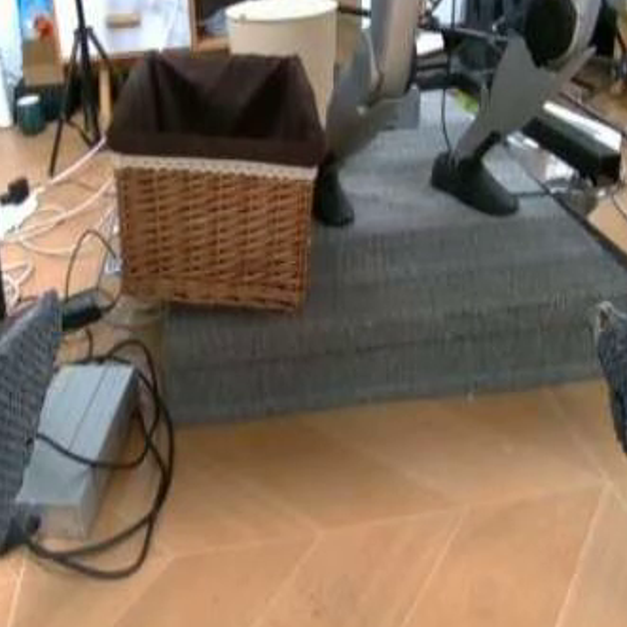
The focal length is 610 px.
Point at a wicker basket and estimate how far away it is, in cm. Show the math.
Position in the image: (216, 230)
Opposite edges: (121, 225), (308, 239)
Size in pixels = √((308 - 121)² + (239 - 225)²) = 188 px
Physical size ≈ 28.4 cm
Distance = focal length · physical size / size in pixels = 610 · 28.4 / 188 = 92.1 cm
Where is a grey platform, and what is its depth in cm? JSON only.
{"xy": [436, 296], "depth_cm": 99.0}
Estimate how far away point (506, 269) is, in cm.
103.4
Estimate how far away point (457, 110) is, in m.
1.694
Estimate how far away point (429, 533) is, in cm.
79.1
